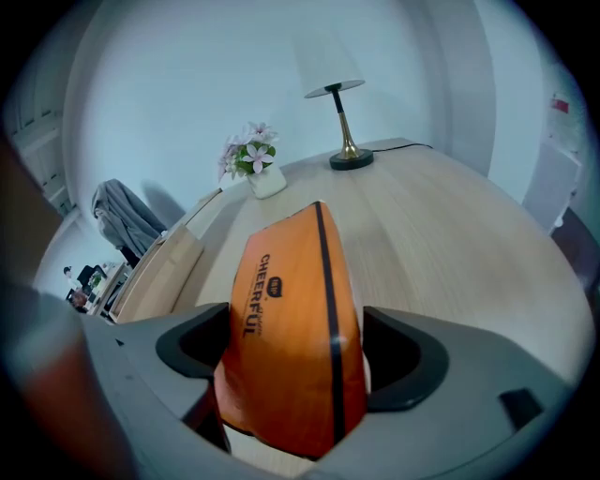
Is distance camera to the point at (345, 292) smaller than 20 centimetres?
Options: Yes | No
Yes
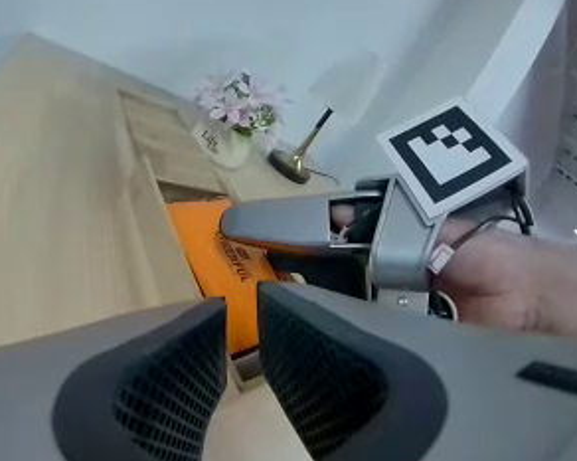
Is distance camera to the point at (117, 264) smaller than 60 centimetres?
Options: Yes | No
Yes
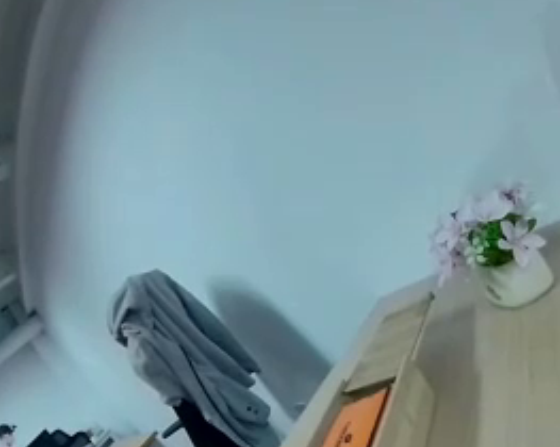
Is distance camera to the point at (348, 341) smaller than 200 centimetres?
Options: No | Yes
Yes
